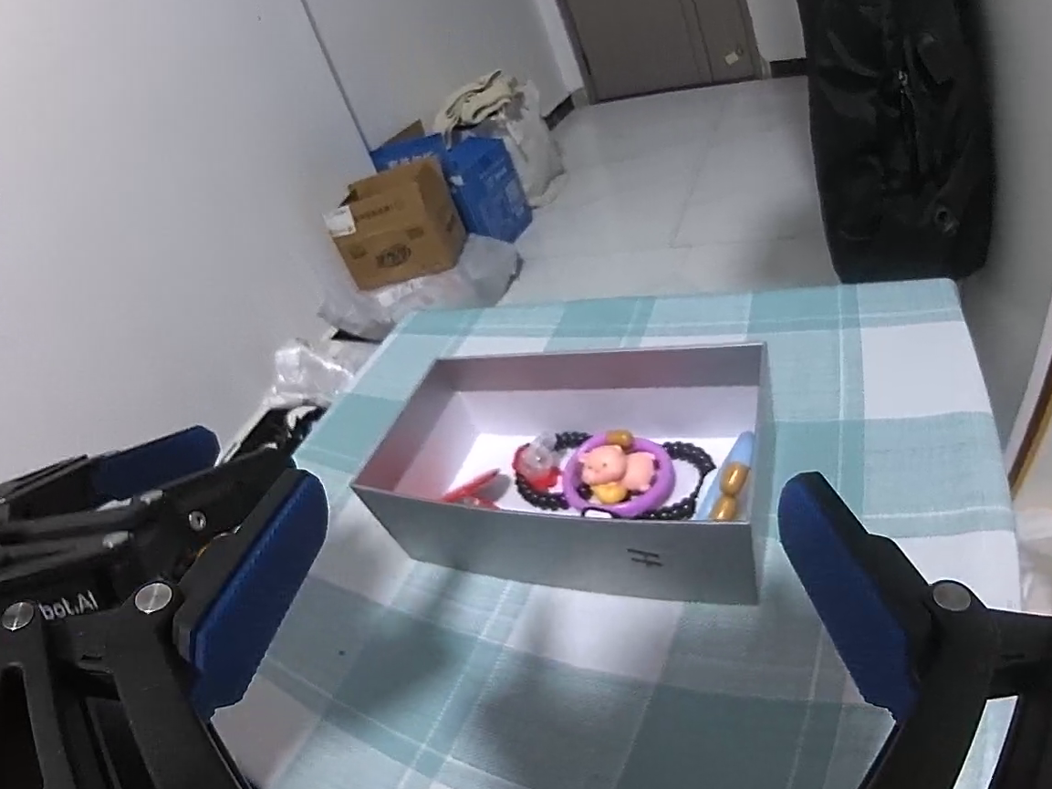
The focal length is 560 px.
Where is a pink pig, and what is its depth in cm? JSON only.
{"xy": [605, 464], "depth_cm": 25.4}
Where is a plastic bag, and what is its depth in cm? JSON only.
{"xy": [488, 263], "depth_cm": 131.5}
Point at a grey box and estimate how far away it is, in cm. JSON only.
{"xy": [478, 407], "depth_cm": 32.7}
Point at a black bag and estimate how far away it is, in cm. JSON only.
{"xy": [899, 98], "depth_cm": 35.7}
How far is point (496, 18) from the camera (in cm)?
203.0
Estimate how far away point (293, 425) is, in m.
1.07
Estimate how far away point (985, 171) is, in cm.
36.3
